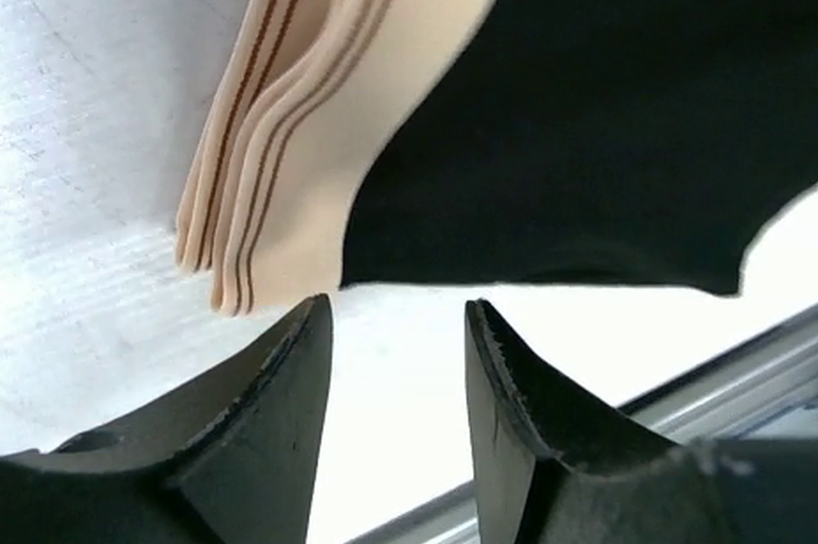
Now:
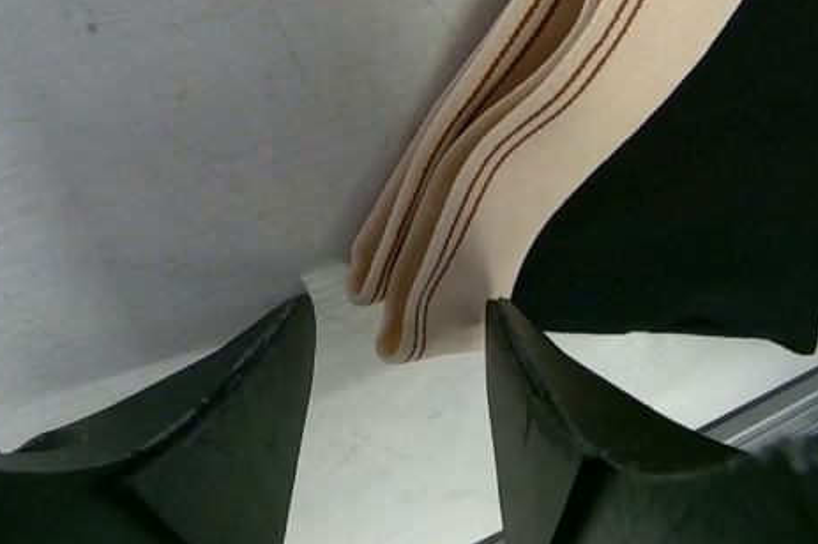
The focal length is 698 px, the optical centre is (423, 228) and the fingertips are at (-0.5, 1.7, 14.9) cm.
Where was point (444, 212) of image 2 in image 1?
[241, 184]
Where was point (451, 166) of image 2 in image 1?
[243, 144]
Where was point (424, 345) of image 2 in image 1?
[252, 301]
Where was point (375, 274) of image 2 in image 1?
[194, 242]
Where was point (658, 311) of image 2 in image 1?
[521, 261]
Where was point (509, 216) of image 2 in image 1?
[317, 181]
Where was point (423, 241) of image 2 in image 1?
[230, 210]
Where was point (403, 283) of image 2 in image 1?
[222, 249]
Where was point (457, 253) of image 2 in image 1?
[266, 218]
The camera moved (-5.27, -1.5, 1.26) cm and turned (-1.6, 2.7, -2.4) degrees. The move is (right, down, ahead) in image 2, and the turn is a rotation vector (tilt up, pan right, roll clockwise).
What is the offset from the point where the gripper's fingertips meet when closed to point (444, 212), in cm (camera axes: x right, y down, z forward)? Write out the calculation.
Match in image 1: (241, 184)
Lens distortion: small
Without the rotation = (241, 184) rotated by (1.6, -2.7, 2.4) degrees = (207, 155)
Parallax in x = 207 - 444 = -237 px
Pixels from centre = 207 - 423 = -216 px
Depth = (focal length · move right - pixels from centre · move ahead) / parallax = (698 · (-5.27) - (-216) · 1.26) / (-237) = (-3678.46 - (-272.16)) / (-237) = -3406.3 / (-237) = 14.4 cm
Right of the camera = (x - centre x) · depth / focal length = (444 - 423) · 14.4 / 698 = 0.4 cm
Down from the camera = (y - centre y) · depth / focal length = (212 - 228) · 14.4 / 698 = -0.3 cm
From the fingertips = (right, down, depth) - fingertips = (0.4, -0.3, 14.4) - (-0.5, 1.7, 14.9) = (0.9, -2.0, -0.5) cm
Would closing now pinch that exact spot? maybe
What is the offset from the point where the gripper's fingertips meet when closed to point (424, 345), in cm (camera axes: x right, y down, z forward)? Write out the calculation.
Match in image 1: (252, 301)
Lens distortion: small
Without the rotation = (252, 301) rotated by (1.6, -2.7, 2.4) degrees = (215, 274)
Parallax in x = 215 - 424 = -209 px
Pixels from centre = 215 - 423 = -208 px
Depth = (focal length · move right - pixels from centre · move ahead) / parallax = (698 · (-5.27) - (-208) · 1.26) / (-209) = (-3678.46 - (-262.08)) / (-209) = -3416.38 / (-209) = 16.3 cm
Right of the camera = (x - centre x) · depth / focal length = (424 - 423) · 16.3 / 698 = 0.0 cm
Down from the camera = (y - centre y) · depth / focal length = (345 - 228) · 16.3 / 698 = 2.7 cm
From the fingertips = (right, down, depth) - fingertips = (0.0, 2.7, 16.3) - (-0.5, 1.7, 14.9) = (0.5, 1.0, 1.4) cm
Would closing now pinch that exact spot? maybe
